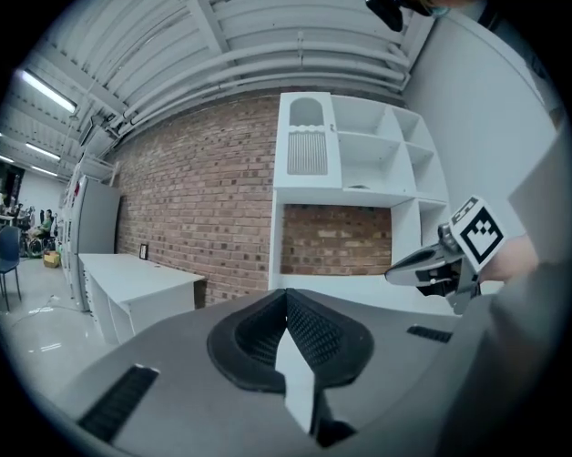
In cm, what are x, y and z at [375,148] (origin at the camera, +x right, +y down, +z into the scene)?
(53.7, -47.5, 66.4)

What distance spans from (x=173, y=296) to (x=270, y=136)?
130.1 centimetres

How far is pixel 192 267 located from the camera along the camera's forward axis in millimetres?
940

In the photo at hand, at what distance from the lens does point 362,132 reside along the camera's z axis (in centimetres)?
83.3

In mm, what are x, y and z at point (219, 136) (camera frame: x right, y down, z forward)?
(-594, -830, 1022)

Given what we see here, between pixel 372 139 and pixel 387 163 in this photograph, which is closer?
pixel 372 139

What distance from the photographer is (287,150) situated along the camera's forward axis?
0.598m

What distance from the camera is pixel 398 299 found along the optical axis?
68.9 cm

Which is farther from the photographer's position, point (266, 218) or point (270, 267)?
point (266, 218)

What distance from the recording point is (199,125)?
1.069 meters

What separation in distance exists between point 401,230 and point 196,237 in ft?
4.563

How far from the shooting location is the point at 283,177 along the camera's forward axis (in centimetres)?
58.8

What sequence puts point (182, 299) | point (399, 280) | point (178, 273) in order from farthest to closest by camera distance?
point (178, 273)
point (182, 299)
point (399, 280)

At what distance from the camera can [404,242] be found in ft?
2.021

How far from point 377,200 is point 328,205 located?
1.005 ft

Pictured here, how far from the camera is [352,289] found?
744mm

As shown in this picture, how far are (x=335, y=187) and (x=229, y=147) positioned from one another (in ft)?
3.140

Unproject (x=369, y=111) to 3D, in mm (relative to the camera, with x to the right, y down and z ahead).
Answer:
(569, -796, 672)

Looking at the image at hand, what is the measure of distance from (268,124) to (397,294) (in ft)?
5.245

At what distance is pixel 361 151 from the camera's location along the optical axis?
717mm

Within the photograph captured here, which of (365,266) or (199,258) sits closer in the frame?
(365,266)

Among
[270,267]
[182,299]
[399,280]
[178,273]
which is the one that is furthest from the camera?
[178,273]

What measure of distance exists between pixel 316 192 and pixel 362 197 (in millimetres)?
239
